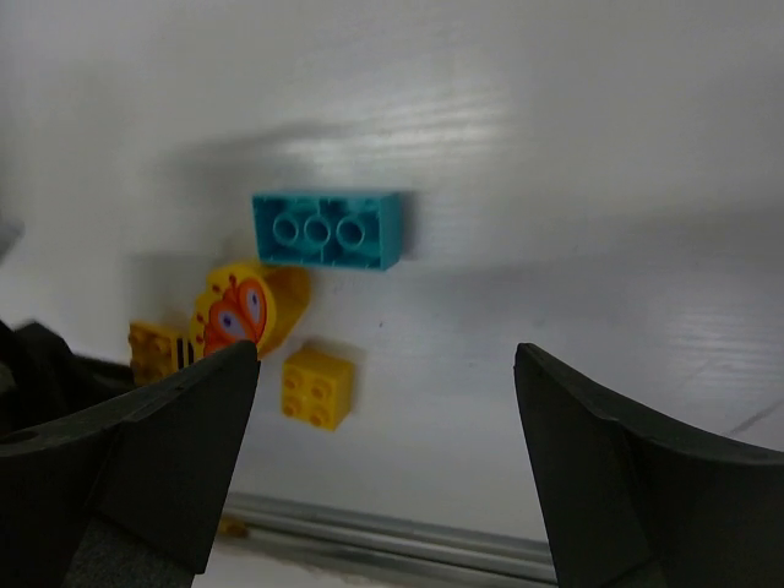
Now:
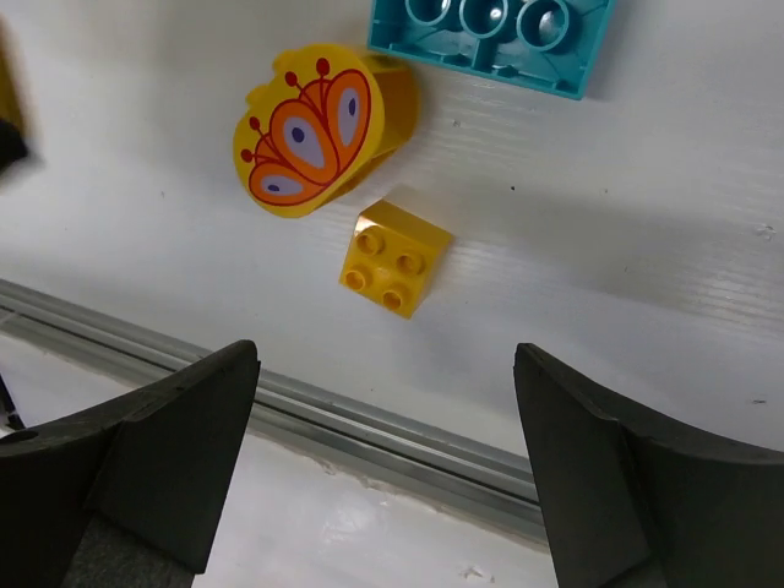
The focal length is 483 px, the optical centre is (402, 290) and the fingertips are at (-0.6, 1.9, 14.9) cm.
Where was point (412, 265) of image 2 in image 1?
[322, 391]
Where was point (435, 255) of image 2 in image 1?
[338, 380]
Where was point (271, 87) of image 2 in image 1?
[206, 295]
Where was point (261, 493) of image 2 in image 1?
out of view
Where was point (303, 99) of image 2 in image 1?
[225, 299]
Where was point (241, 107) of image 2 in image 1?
[191, 310]
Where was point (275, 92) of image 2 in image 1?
[208, 298]
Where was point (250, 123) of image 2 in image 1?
[197, 318]
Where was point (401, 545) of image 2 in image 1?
out of view
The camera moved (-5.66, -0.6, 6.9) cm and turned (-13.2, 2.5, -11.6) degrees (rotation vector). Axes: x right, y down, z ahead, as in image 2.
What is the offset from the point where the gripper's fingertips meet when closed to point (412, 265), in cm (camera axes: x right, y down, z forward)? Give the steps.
Match in image 1: (322, 391)
Lens distortion: small
Corrected for the turn = (322, 391) rotated by (13.2, -2.5, 11.6) degrees = (294, 259)
Parallax in x = 294 - 412 = -118 px
Pixels from centre = 294 - 402 = -108 px
Depth = (focal length · move right - pixels from centre · move ahead) / parallax = (483 · (-5.66) - (-108) · 6.9) / (-118) = (-2733.78 - (-745.2)) / (-118) = -1988.58 / (-118) = 16.9 cm
Right of the camera = (x - centre x) · depth / focal length = (412 - 402) · 16.9 / 483 = 0.3 cm
Down from the camera = (y - centre y) · depth / focal length = (265 - 290) · 16.9 / 483 = -0.9 cm
Offset = (right, down, depth) - fingertips = (0.3, -0.9, 16.9) - (-0.6, 1.9, 14.9) = (0.9, -2.8, 2.0) cm
Between the fingers? no
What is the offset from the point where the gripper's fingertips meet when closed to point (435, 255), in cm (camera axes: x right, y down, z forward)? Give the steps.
Match in image 1: (338, 380)
Lens distortion: small
Corrected for the turn = (338, 380) rotated by (13.2, -2.5, 11.6) degrees = (312, 252)
Parallax in x = 312 - 435 = -123 px
Pixels from centre = 312 - 402 = -90 px
Depth = (focal length · move right - pixels from centre · move ahead) / parallax = (483 · (-5.66) - (-90) · 6.9) / (-123) = (-2733.78 - (-621)) / (-123) = -2112.78 / (-123) = 17.2 cm
Right of the camera = (x - centre x) · depth / focal length = (435 - 402) · 17.2 / 483 = 1.2 cm
Down from the camera = (y - centre y) · depth / focal length = (255 - 290) · 17.2 / 483 = -1.2 cm
Offset = (right, down, depth) - fingertips = (1.2, -1.2, 17.2) - (-0.6, 1.9, 14.9) = (1.8, -3.1, 2.3) cm
Between the fingers? no
